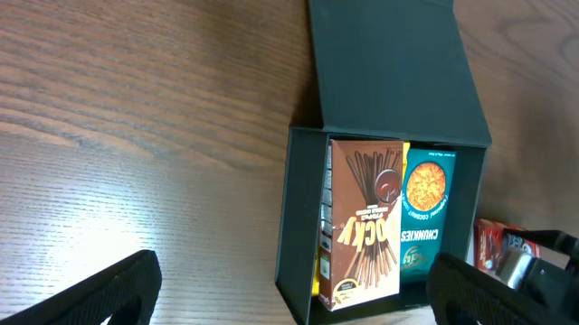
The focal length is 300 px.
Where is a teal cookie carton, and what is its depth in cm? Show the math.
Location: (431, 162)
Edges: (412, 280), (432, 150)
Span in pixels = √((432 - 412)² + (280 - 150)²) = 132 px
Real span ≈ 15.8 cm
Depth = focal length × real span / span in pixels = 300 × 15.8 / 132 = 35.9 cm
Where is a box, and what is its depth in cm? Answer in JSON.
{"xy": [399, 91], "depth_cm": 27.9}
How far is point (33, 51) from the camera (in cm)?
22.8
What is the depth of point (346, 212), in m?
0.251
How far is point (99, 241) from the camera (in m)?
0.266
